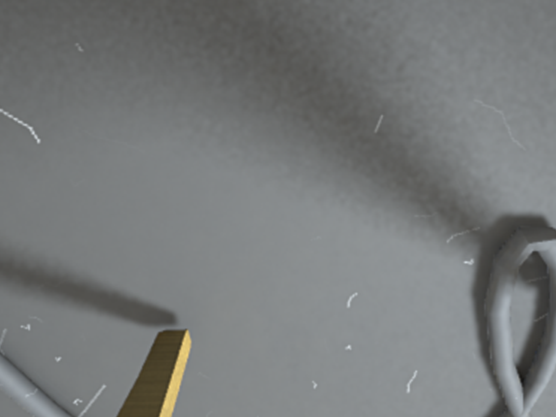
Distance of the surface at (411, 390) from the lens? Tell me briefly.

16.3 centimeters.

What is the distance between the surface at (75, 129) and the surface at (399, 308), measured point to point? Tell me briefly.

Approximately 8.5 centimeters.

Estimate the true distance between the surface at (389, 314) and the surface at (287, 408). Answer in a sentence.

It comes to 5.1 centimeters.

Find the distance between the surface at (389, 314) and the camera. Answer in a sentence.

Its depth is about 14.1 centimeters.

depth of the surface at (75, 129)
Tell me briefly.

About 10.9 centimeters.

Depth reading at the surface at (449, 298)? Answer in a sentence.

It's about 13.7 centimeters away.

Which one is more distant from the lens: the surface at (329, 281) or the surface at (287, 408)? Answer in a sentence.

The surface at (287, 408) lies farther out.

